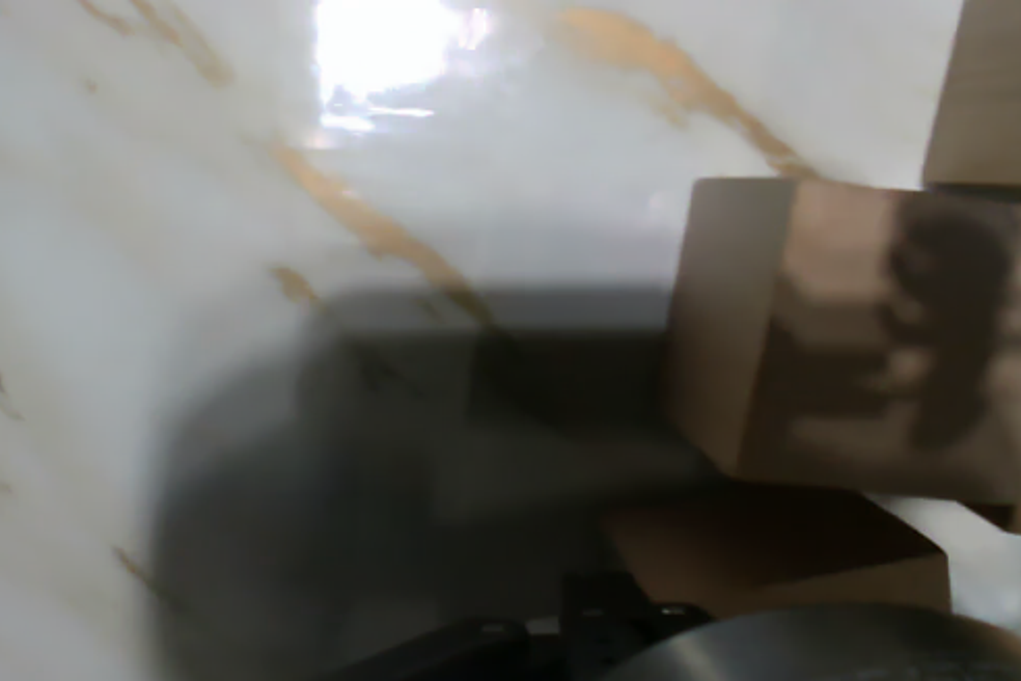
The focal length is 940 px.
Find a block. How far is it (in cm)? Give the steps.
Pixel: (878, 341)
Endpoints: (871, 490), (907, 192)
Apparent size = √((907 − 871)² + (490 − 192)²) = 300 px
Actual size ≈ 5.7 cm
Distance = focal length × actual size ÷ apparent size = 940 × 5.7 ÷ 300 = 17.9 cm
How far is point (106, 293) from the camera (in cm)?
22.7
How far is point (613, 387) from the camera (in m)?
0.238
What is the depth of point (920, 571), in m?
0.182
